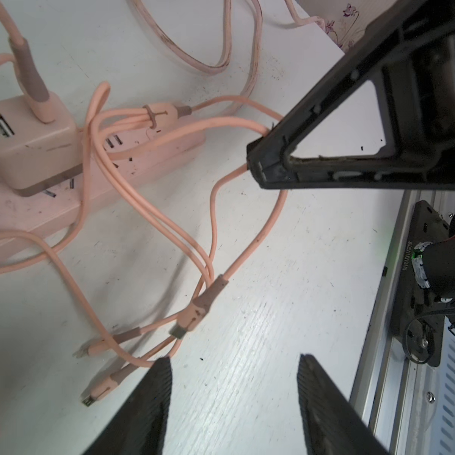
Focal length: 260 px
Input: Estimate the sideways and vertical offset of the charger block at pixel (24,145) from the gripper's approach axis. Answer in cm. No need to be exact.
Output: 10 cm left, 6 cm up
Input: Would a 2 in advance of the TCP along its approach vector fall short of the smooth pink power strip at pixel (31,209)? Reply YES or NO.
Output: YES
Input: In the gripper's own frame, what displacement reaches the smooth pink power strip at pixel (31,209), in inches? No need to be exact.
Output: 5 in left, 1 in up, 3 in forward
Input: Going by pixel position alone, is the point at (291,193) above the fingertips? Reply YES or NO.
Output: YES
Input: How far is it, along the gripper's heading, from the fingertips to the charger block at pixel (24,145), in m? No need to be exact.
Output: about 0.06 m
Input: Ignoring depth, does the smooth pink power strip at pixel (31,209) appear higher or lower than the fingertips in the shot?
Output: higher
